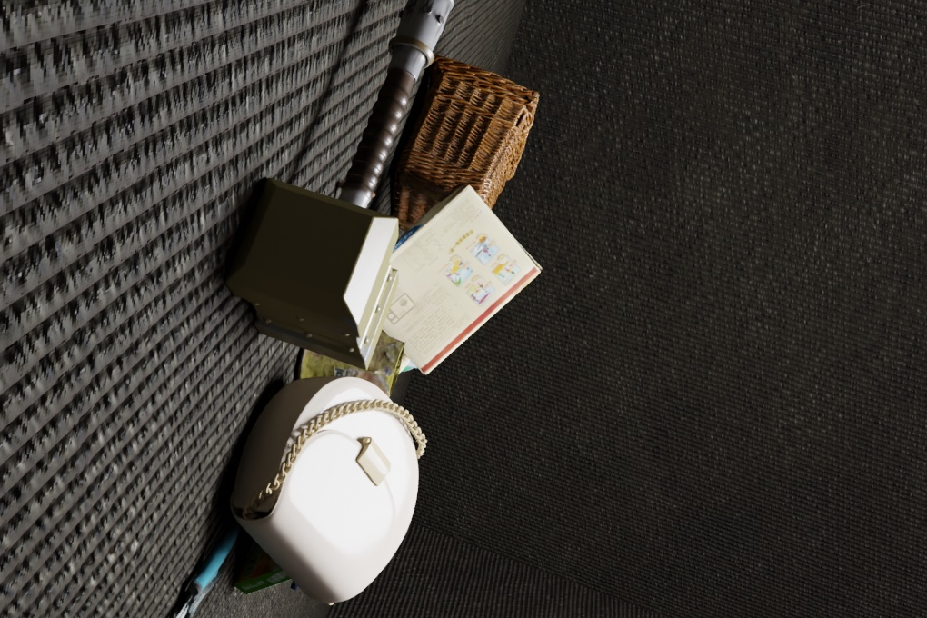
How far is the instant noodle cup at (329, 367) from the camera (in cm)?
98.2
